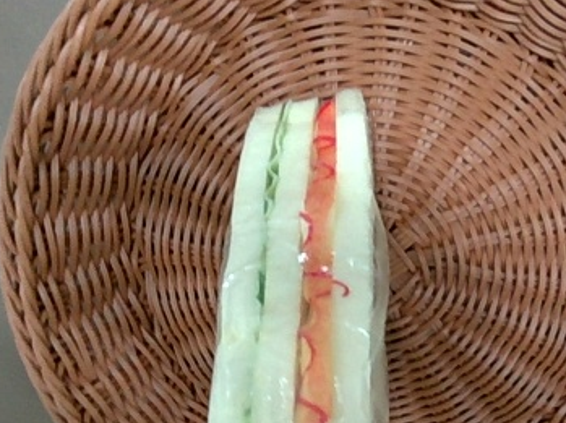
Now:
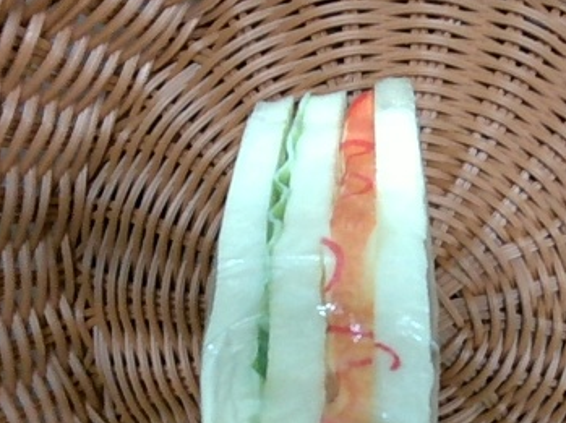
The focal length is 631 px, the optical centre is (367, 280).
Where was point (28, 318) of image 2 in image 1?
[99, 264]
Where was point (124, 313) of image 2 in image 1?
[167, 261]
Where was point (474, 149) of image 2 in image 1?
[421, 140]
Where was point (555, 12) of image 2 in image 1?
[486, 32]
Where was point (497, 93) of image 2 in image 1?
[439, 97]
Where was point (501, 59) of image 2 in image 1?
[443, 70]
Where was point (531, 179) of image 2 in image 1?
[464, 162]
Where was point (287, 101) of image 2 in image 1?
[278, 106]
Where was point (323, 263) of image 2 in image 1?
[301, 228]
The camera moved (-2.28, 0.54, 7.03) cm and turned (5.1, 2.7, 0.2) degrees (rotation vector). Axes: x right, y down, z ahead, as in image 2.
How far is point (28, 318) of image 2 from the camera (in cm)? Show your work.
Same point in image 1: (99, 264)
Lens distortion: small
Corrected for the turn = (99, 264) rotated by (-5.1, -2.7, -0.2) degrees = (63, 322)
Parallax in x = 63 - 28 = 35 px
Pixels from centre = 63 - 367 = -304 px
Depth = (focal length * move right - pixels from centre * move ahead) / parallax = (631 * (-2.28) - (-304) * 7.03) / 35 = (-1438.68 - (-2137.12)) / 35 = 698.44 / 35 = 20.0 cm
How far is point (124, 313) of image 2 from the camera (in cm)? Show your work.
Same point in image 1: (167, 261)
Lens distortion: small
Corrected for the turn = (167, 261) rotated by (-5.1, -2.7, -0.2) degrees = (133, 318)
Parallax in x = 133 - 124 = 9 px, too small to triangulate
Depth ≈ 21.3 cm
